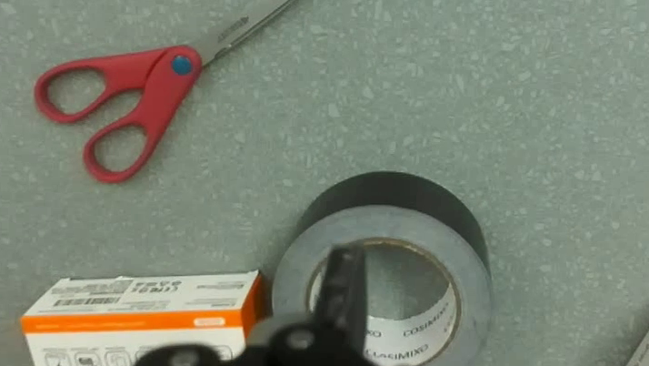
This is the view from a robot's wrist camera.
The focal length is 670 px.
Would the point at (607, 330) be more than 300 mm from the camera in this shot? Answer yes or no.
Yes.
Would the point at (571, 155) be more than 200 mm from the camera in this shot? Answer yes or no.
Yes.
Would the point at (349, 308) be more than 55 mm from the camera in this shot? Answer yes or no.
Yes.
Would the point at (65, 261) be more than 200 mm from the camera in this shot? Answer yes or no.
Yes.
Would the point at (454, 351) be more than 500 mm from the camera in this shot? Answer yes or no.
No.
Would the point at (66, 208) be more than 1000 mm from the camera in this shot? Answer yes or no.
No.
